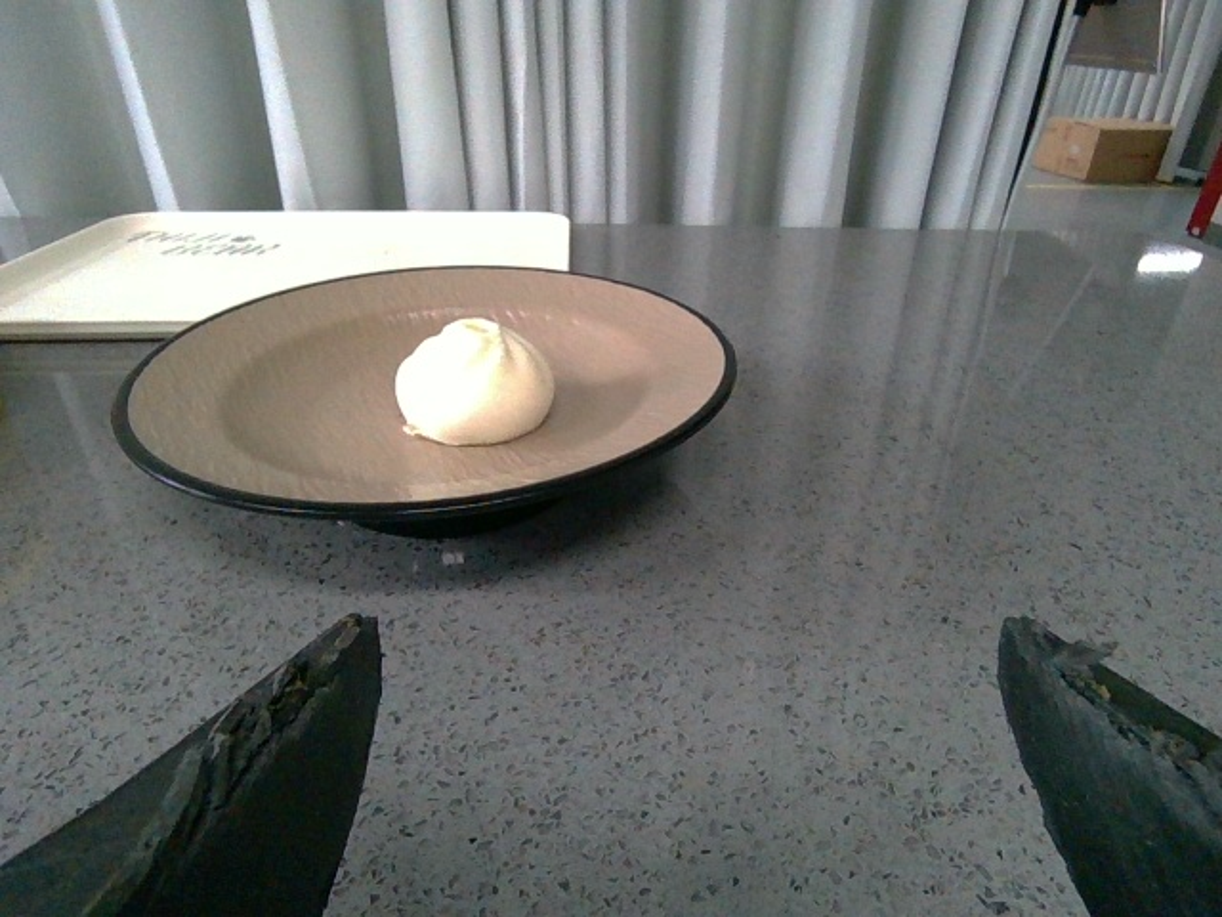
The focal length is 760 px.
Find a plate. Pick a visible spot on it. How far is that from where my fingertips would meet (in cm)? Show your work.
Where the fingertips would meet: pixel (670, 638), depth ≈ 10.0 cm
Plate: pixel (264, 409), depth ≈ 28.9 cm
Forward = object depth − fingertip depth = 28.9 − 10.0 = 18.9 cm
Right of the fingertips ≈ -14.0 cm
Down from the fingertips ≈ -4.5 cm
Total distance = √(forward² + right² + down²) = √(18.9² + (-14.0)² + (-4.5)²) = 23.9 cm
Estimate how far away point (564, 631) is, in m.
0.227
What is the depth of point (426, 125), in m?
0.645
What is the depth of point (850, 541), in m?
0.270
